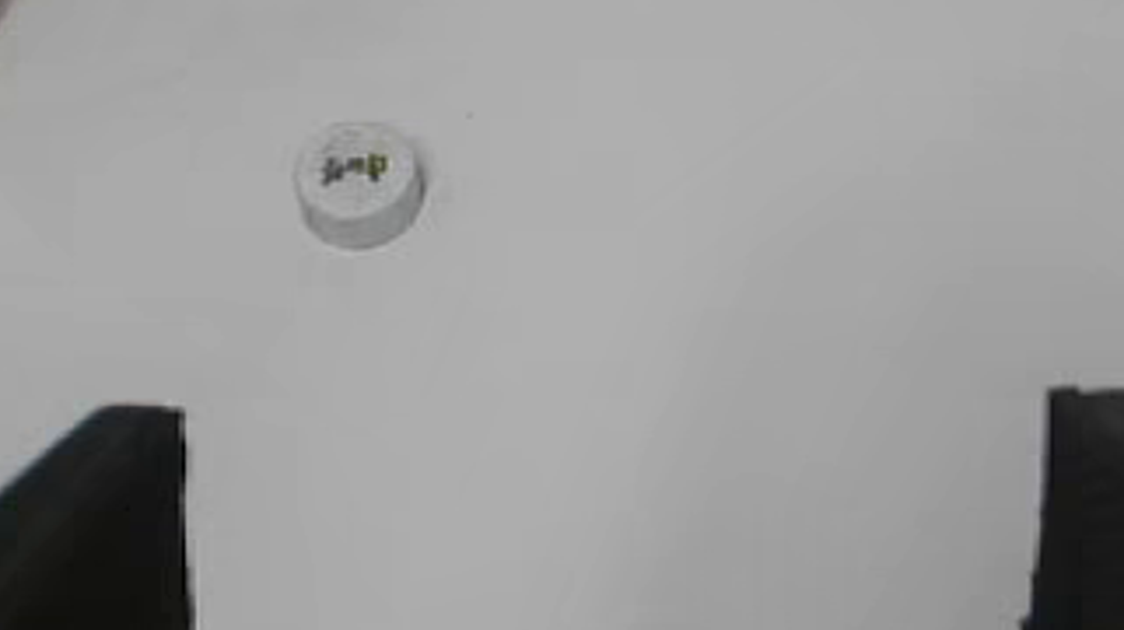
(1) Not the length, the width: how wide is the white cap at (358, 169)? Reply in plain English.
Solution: To grasp the white cap at (358, 169), the gripper must open about 2.9 centimetres.
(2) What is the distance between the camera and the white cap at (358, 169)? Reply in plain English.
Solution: Along the camera's viewing axis, the white cap at (358, 169) is 40.5 centimetres out.
